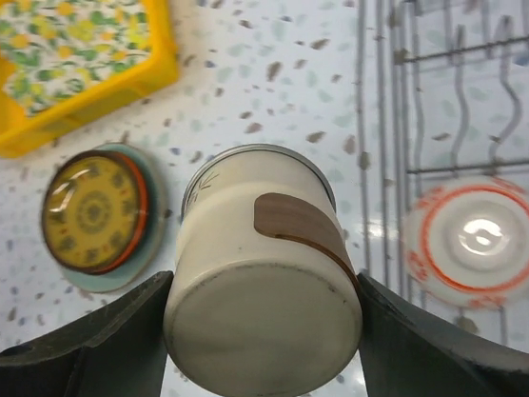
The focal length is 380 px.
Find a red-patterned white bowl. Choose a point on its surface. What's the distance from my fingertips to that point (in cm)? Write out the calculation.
Where the fingertips would meet: pixel (263, 279), depth ≈ 14.9 cm
Red-patterned white bowl: pixel (479, 240), depth ≈ 26.1 cm
Forward = object depth − fingertip depth = 26.1 − 14.9 = 11.2 cm
Right of the fingertips ≈ 15.0 cm
Down from the fingertips ≈ -1.4 cm
Distance = √(forward² + right² + down²) = √(11.2² + 15.0² + (-1.4)²) = 18.8 cm
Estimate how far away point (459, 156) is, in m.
0.35
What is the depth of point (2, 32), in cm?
56.3
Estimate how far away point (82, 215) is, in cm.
47.2
